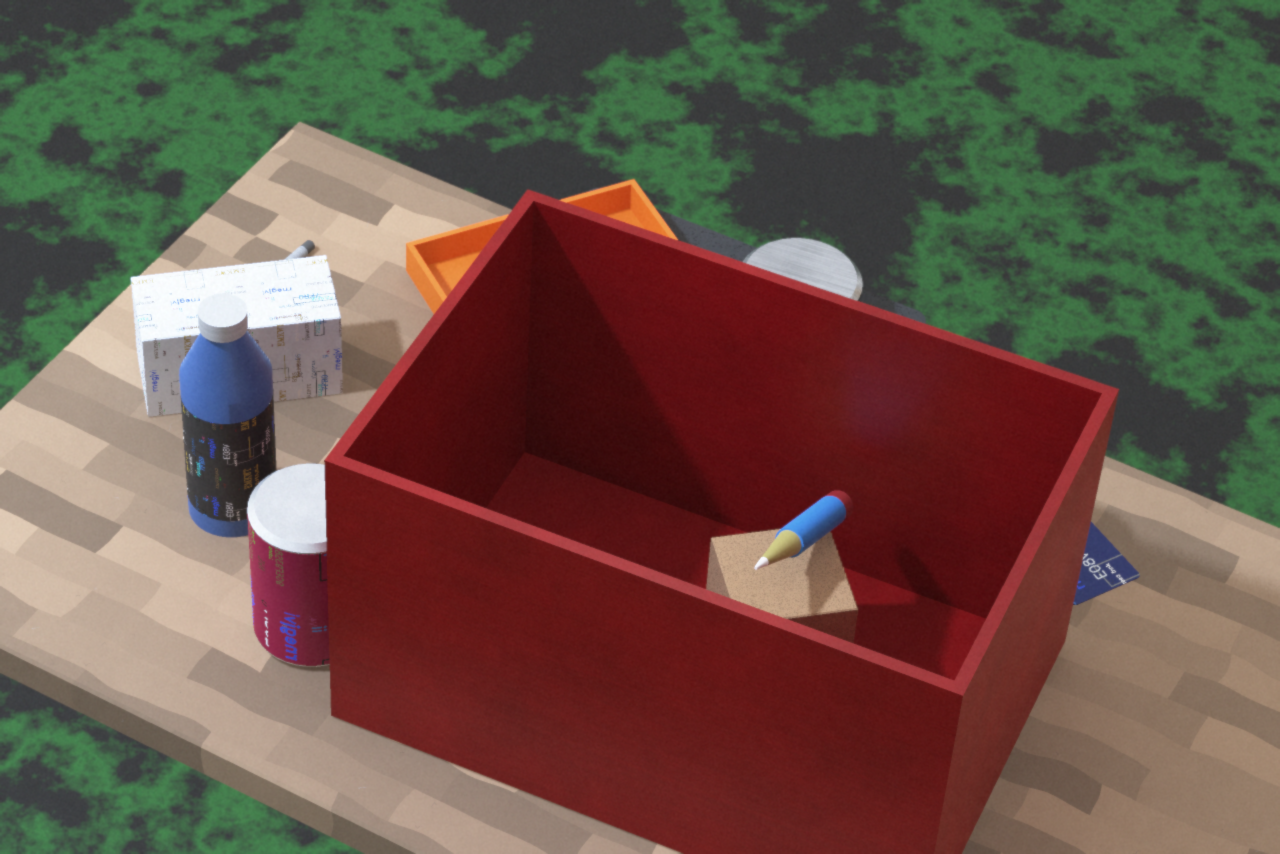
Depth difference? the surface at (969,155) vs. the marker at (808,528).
around 1.49 m
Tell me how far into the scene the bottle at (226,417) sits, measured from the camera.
around 2.00 m
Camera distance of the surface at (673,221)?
around 2.31 m
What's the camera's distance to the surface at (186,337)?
around 2.10 m
